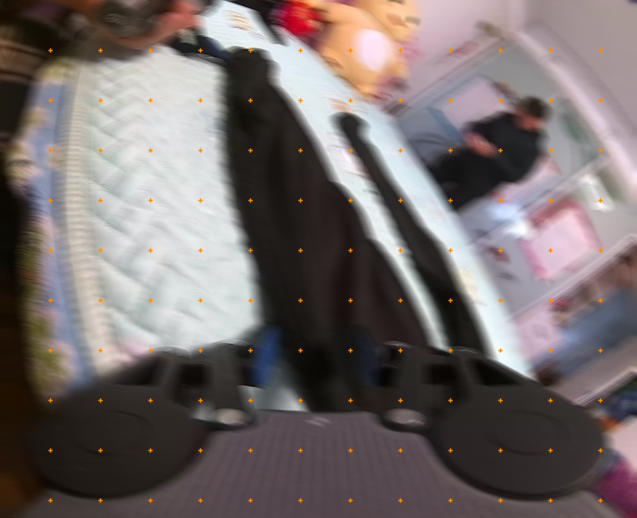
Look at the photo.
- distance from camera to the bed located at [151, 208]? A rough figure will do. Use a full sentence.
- Along the camera's viewing axis, the bed located at [151, 208] is 135 millimetres out.
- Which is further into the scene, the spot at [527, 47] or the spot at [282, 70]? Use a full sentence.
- When the spot at [527, 47] and the spot at [282, 70] are compared by camera distance, the farther is the spot at [527, 47].
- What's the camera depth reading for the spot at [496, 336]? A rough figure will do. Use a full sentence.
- From the look of it, the spot at [496, 336] is 781 millimetres from the camera.
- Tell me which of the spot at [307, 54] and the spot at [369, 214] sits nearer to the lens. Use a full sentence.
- Of the spot at [307, 54] and the spot at [369, 214], the shallower in depth is the spot at [369, 214].
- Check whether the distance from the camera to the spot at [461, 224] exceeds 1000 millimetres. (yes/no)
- Yes
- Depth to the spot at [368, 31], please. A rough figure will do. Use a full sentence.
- The distance from the camera to the spot at [368, 31] comes out to 1022 millimetres.
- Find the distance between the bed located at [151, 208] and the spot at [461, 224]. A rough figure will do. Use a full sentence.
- In the real scene, the bed located at [151, 208] and the spot at [461, 224] are separated by 2518 millimetres, point to point.
